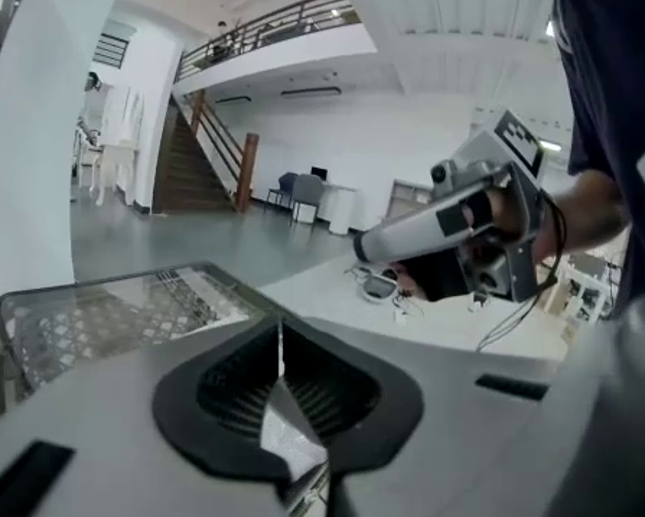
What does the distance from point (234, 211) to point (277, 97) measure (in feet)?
8.310

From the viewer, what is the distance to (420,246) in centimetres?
15.3

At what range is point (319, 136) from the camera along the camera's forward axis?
3.355 m

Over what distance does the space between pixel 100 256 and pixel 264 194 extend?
3.329 m

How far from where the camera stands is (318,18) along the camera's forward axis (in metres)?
2.017

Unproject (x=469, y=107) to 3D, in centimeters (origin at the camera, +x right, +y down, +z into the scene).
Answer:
(222.0, -199.7, 242.8)

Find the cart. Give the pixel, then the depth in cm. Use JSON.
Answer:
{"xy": [124, 319], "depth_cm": 34.5}

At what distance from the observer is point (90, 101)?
195.1 centimetres

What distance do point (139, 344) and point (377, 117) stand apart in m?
3.713

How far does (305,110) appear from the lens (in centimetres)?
332.1

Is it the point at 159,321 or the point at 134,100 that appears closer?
the point at 159,321

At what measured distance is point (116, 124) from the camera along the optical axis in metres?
2.047

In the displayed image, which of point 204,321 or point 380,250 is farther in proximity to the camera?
point 204,321

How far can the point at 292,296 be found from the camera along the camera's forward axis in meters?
1.561

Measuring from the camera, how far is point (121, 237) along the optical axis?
1299 mm

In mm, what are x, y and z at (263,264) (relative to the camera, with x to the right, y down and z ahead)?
(-468, 60, 1707)

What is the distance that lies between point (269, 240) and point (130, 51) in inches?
181.85

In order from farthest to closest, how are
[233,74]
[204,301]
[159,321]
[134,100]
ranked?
[233,74] > [134,100] > [204,301] > [159,321]
